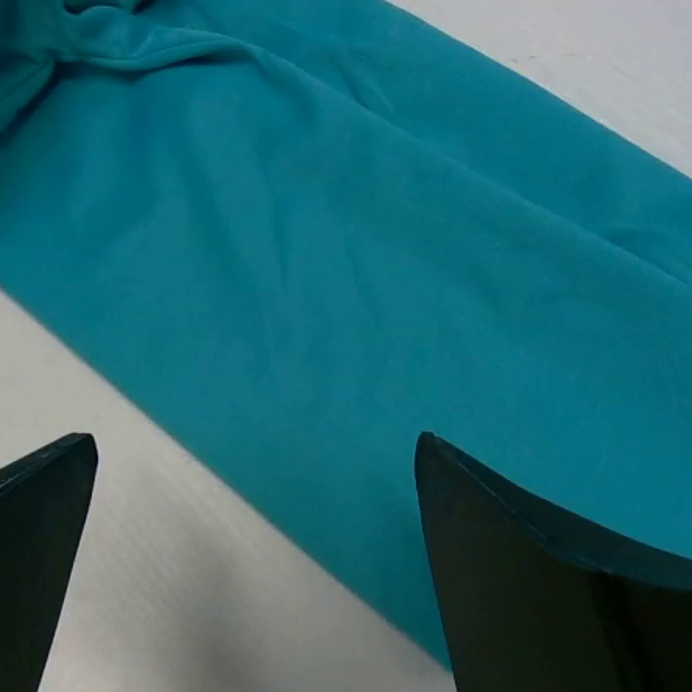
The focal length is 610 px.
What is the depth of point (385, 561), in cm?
22.0
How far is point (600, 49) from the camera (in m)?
0.247
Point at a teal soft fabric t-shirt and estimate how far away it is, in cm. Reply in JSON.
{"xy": [315, 229], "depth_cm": 24.4}
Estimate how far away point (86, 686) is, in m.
0.232
